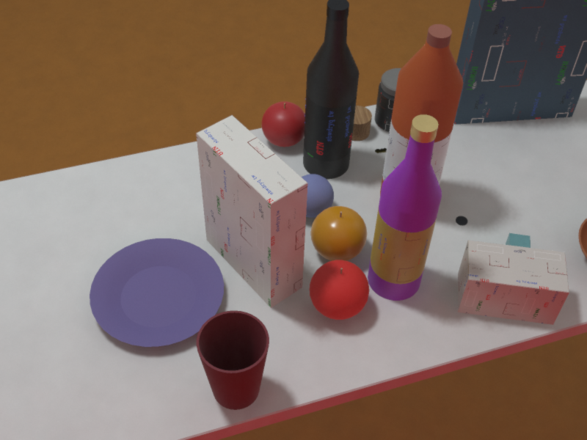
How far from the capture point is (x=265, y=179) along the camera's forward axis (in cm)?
95.1

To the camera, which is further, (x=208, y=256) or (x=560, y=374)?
(x=560, y=374)

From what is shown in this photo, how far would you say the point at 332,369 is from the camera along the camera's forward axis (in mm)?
1028

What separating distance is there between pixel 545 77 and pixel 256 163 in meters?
0.585

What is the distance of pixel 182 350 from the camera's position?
1.043 metres

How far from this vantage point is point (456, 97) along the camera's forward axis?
1047 millimetres

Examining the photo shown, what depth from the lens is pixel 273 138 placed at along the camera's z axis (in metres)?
1.265

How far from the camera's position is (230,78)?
2.704 m

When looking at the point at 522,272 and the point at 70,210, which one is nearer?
the point at 522,272

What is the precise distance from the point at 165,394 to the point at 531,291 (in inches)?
19.55

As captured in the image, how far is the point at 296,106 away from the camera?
1272mm

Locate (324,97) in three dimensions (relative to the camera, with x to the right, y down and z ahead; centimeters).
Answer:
(4.5, -17.7, 112.9)

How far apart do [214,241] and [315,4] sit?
2067mm

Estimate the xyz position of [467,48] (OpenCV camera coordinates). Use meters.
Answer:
(0.278, -0.276, 1.252)

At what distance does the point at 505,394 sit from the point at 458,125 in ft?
2.849

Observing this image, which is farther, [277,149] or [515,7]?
[277,149]

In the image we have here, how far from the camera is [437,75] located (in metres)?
1.019
